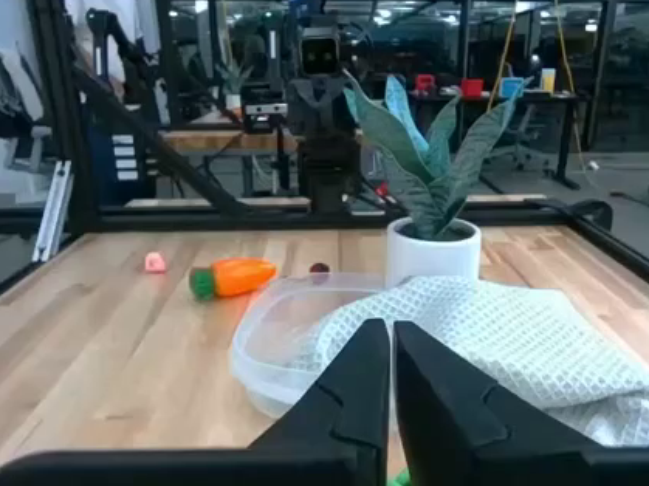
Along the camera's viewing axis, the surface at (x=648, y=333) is 44.8 centimetres out.
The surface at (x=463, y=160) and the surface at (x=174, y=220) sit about 46.8 centimetres from each other.
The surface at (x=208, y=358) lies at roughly 43.3 centimetres from the camera.
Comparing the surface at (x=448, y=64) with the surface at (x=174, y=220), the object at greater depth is the surface at (x=448, y=64).
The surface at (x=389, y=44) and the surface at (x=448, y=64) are 54.5 centimetres apart.
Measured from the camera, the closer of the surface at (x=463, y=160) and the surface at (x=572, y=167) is the surface at (x=463, y=160).
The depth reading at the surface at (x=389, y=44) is 432.2 centimetres.
